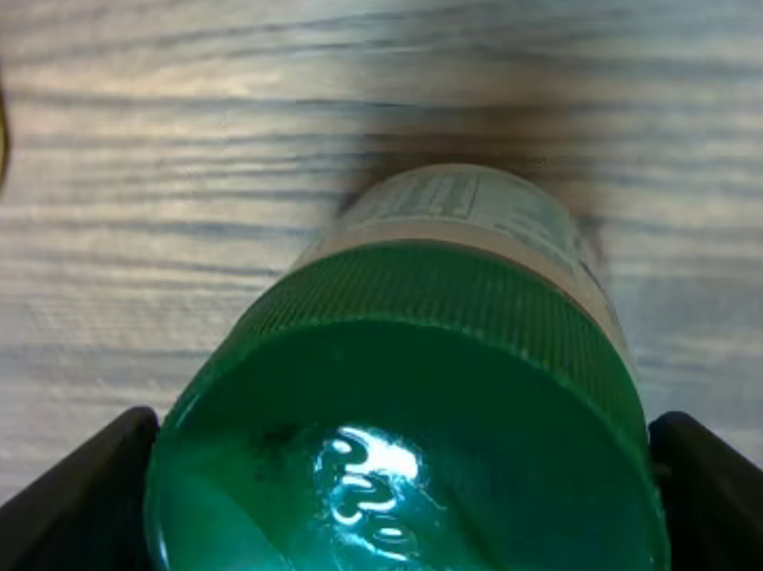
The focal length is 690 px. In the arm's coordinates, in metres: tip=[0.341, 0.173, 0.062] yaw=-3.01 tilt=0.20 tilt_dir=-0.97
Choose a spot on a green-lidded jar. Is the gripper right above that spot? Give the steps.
Green-lidded jar: pixel (401, 442)
Spot straight below the gripper: (425, 448)
Gap right in the image ~ -0.001 m
Gap up in the image ~ 0.010 m
Image right, in the arm's axes = (cos(yaw), sin(yaw)) = (cos(-3.01), sin(-3.01)) = (-0.991, -0.131)
Image up, in the arm's axes = (-sin(yaw), cos(yaw)) = (0.131, -0.991)
Move = gap right * image right + gap up * image up = -0.001 * (-0.991, -0.131) + 0.010 * (0.131, -0.991) = (0.002, -0.010) m
Target = tip + move = (0.341, 0.173) + (0.002, -0.010) = (0.343, 0.163) m
Distance to move = sqrt(0.002**2 + (-0.010)**2) = 0.010 m
Lined up (within 0.02 m)? 0.010 < 0.02, so yes
